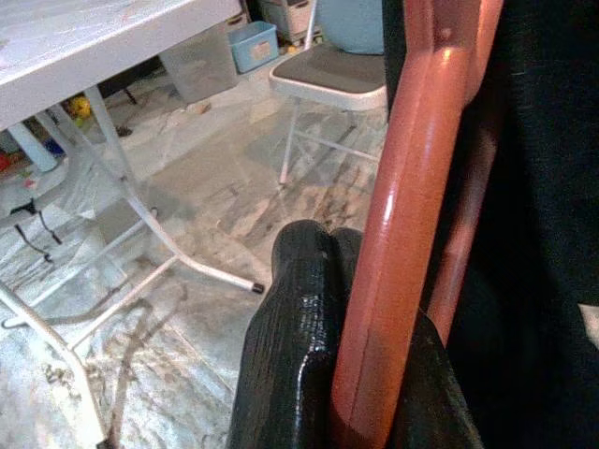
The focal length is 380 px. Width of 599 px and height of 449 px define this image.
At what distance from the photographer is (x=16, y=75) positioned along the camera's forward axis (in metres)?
0.401

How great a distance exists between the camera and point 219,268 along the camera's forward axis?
1.075 metres

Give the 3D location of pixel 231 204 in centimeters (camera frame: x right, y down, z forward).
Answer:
(-23.5, -6.1, 125.2)

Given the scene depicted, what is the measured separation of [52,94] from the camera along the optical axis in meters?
0.428

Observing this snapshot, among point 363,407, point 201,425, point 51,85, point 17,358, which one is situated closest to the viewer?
point 363,407

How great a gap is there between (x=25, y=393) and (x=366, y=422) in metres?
1.184

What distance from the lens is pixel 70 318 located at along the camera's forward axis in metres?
1.057

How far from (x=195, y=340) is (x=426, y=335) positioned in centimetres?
96.1

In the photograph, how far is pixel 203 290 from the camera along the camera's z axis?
3.411ft

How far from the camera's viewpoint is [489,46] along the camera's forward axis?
72 mm

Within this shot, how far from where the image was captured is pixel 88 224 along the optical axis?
1305mm

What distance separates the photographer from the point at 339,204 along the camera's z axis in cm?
116.8

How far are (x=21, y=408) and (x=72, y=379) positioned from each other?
0.120 meters

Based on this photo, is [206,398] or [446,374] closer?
[446,374]

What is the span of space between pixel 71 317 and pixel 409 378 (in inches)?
48.16

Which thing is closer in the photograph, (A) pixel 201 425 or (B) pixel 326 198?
(A) pixel 201 425

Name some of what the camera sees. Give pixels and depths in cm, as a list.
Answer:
- red bar (402, 224): 5.5 cm

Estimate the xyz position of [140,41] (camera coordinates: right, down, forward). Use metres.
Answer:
(-0.204, -0.227, 0.477)
